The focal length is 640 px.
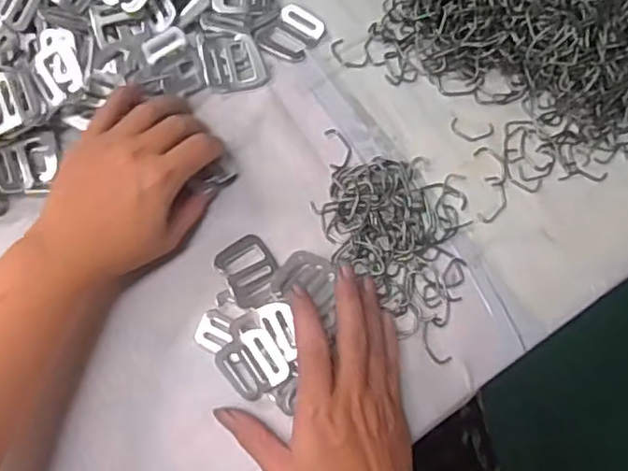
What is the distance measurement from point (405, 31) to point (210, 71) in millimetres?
157

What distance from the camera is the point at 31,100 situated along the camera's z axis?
0.42 metres

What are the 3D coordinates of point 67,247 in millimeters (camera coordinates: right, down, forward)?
(-142, 7, 362)

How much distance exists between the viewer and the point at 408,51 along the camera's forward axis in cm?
49.9

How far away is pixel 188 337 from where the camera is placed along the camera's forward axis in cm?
41.4

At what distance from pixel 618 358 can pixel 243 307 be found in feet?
3.44

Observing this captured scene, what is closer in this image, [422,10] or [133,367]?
[133,367]

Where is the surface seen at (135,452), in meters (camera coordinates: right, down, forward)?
(-0.111, 0.135, 0.393)

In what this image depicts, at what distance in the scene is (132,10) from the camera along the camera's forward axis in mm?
459

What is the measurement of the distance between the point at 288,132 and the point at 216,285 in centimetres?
12.8

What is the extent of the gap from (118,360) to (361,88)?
0.27 meters

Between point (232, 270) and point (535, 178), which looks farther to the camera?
point (535, 178)

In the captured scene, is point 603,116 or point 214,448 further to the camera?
point 603,116

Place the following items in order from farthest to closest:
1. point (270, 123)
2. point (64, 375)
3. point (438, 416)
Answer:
1. point (270, 123)
2. point (438, 416)
3. point (64, 375)

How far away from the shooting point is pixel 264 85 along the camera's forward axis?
481 mm

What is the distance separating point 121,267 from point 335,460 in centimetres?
17.0

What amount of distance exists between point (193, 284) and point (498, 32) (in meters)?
0.29

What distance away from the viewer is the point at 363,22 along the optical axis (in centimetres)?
50.7

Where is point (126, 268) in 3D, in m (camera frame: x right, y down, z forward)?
(-0.115, 0.020, 0.387)

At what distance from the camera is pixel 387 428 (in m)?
0.38

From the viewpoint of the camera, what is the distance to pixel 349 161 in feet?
1.53

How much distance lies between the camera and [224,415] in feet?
1.29

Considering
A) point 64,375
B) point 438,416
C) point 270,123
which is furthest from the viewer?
point 270,123
